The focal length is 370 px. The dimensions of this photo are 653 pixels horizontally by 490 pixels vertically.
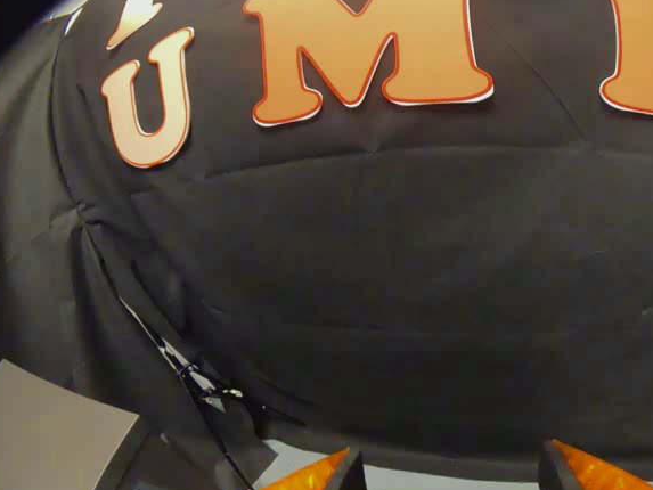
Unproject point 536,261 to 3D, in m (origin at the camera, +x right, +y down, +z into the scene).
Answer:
(0.347, 0.023, 0.555)

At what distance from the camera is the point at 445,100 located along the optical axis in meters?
0.52

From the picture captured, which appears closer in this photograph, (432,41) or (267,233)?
(432,41)

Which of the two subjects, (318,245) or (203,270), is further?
(203,270)

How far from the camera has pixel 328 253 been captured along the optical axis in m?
0.71

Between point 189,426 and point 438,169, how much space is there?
48.23 inches

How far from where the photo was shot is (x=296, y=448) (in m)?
1.25

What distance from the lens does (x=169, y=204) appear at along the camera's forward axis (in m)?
0.83

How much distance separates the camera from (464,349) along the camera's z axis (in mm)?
681

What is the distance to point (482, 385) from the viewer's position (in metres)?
0.70

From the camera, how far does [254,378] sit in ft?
3.55

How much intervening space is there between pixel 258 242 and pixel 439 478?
3.237 ft

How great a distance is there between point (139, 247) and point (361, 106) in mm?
768

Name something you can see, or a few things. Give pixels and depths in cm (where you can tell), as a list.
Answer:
- black cloth wall (442,263): 62.5 cm
- thin cable (206,418)
- grey panel (37,457)

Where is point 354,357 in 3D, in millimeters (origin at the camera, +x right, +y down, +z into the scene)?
(57, 287, 806)

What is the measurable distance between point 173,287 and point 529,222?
0.93 metres

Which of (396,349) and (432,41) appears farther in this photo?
(396,349)

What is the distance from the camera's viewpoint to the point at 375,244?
0.66 meters
